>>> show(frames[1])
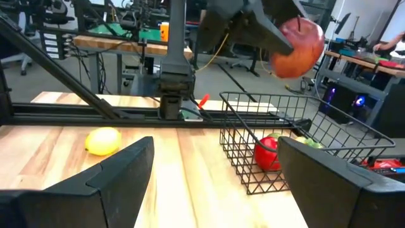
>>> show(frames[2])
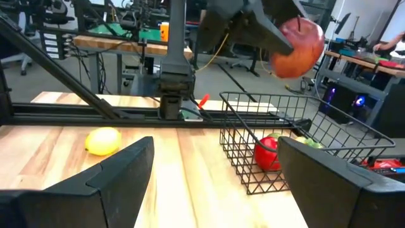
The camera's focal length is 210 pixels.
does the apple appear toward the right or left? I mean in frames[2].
right

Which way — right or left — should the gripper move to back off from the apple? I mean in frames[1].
left

